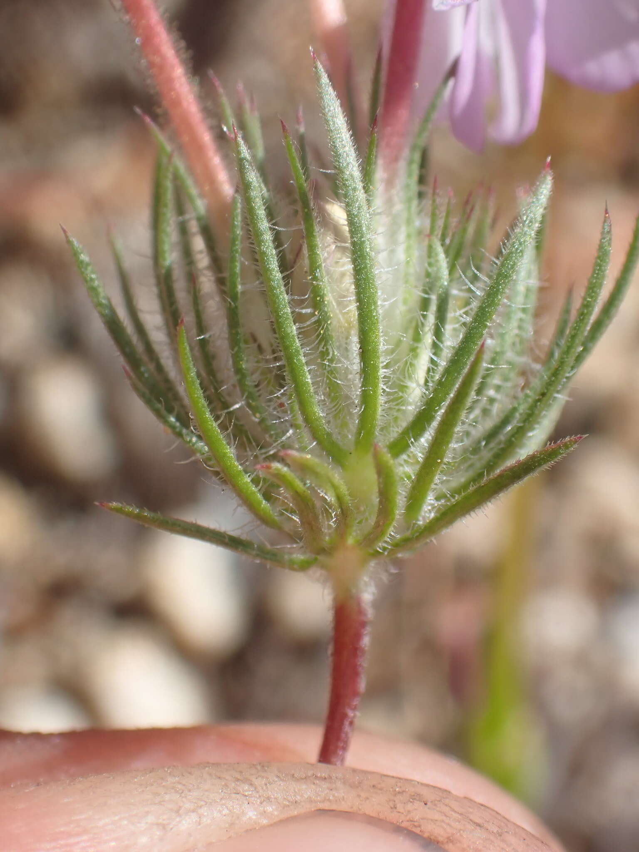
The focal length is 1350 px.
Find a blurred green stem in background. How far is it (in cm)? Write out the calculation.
Pixel: (504, 666)
Edge pixels: (504, 786), (529, 480)
Apparent span = √((529 - 504)² + (786 - 480)²) = 307 px
True span ≈ 1.5 cm
Depth = focal length · true span / apparent span = 1350 · 1.5 / 307 = 6.6 cm
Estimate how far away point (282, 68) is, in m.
0.079
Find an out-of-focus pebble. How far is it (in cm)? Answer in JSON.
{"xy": [196, 590], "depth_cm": 7.6}
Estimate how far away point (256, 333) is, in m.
0.037
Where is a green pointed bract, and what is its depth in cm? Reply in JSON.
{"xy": [359, 257], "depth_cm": 3.3}
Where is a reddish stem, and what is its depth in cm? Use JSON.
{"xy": [345, 677], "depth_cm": 3.6}
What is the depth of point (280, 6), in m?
0.080
